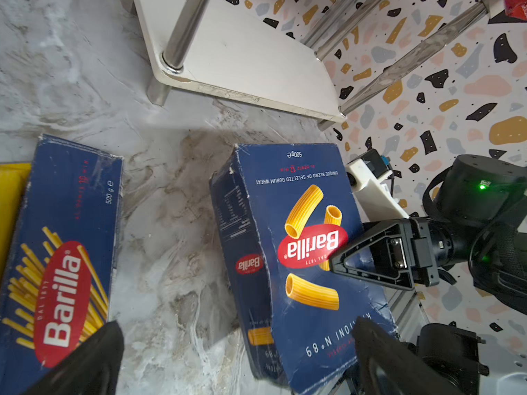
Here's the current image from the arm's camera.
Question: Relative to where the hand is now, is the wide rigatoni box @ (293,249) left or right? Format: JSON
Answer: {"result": "right"}

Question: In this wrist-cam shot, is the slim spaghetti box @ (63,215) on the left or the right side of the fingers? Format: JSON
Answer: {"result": "left"}

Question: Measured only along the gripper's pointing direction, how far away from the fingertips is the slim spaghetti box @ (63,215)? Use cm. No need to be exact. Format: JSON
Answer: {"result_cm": 11}

